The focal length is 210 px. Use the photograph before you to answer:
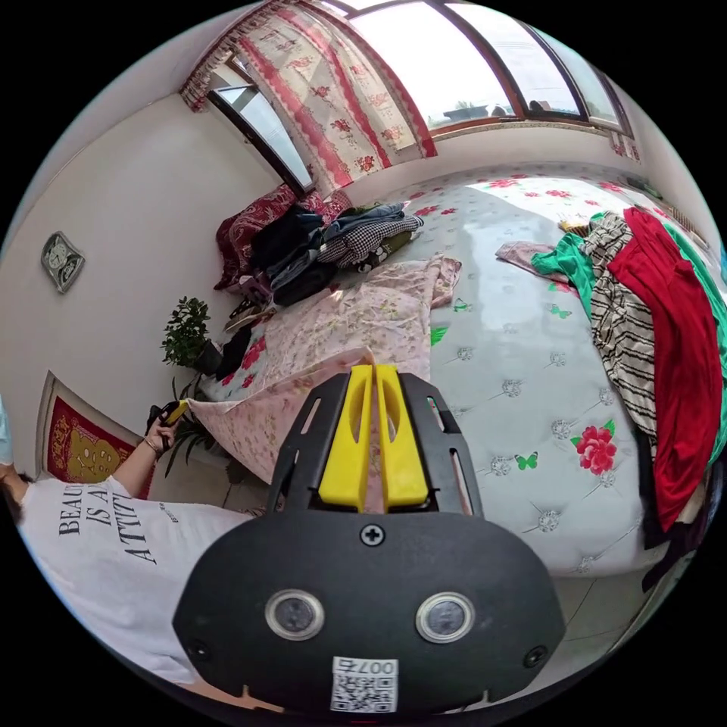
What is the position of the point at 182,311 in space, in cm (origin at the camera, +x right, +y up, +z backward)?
(-112.2, 36.9, -100.3)

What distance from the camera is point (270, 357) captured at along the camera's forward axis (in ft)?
2.840

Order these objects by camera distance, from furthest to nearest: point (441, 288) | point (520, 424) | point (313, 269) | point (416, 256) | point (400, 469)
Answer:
point (313, 269) → point (416, 256) → point (441, 288) → point (520, 424) → point (400, 469)

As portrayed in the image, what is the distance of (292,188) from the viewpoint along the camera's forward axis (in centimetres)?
134.3

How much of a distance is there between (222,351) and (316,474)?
1547 mm

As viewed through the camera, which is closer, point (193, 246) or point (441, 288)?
point (441, 288)

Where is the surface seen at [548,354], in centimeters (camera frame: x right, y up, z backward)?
(36.0, 3.2, -32.0)

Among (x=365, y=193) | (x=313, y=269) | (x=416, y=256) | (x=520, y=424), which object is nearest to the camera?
(x=520, y=424)

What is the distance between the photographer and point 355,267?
2.971ft

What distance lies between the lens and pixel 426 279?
2.001ft

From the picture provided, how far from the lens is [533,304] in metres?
0.390

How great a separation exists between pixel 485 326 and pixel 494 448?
27.2 cm

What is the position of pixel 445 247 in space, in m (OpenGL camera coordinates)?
(0.308, 0.466, -0.687)

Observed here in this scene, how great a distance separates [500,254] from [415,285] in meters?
0.289

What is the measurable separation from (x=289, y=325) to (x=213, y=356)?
0.631 metres

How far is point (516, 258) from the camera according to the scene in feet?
1.545

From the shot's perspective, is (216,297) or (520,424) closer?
(520,424)

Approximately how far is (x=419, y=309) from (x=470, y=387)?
274 mm

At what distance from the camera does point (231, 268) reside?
4.753 feet

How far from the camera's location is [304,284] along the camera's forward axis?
1013mm

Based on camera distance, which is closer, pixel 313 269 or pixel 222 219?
pixel 313 269

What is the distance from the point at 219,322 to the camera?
57.81 inches

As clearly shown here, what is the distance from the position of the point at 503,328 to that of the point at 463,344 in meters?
0.102
